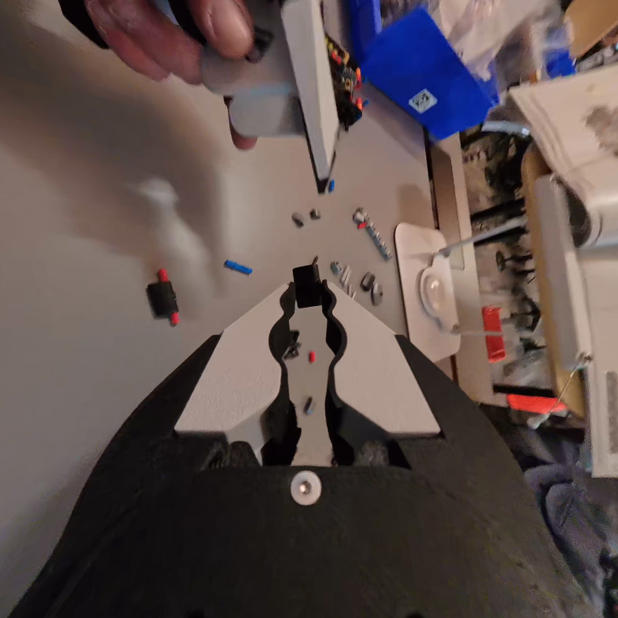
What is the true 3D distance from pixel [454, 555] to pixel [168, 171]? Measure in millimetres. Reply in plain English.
I get 260 mm.
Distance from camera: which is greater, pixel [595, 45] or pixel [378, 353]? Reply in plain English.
Pixel [595, 45], by depth.
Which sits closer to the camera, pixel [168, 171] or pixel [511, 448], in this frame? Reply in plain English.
That's pixel [168, 171].
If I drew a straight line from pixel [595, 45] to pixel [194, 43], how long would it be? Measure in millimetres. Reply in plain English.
My estimate is 3447 mm.
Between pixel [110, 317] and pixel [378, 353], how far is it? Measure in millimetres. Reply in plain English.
approx 179 mm
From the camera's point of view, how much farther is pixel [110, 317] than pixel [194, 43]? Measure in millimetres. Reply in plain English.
My estimate is 36 mm.
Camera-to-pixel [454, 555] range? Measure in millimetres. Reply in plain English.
Roughly 42 mm from the viewpoint.
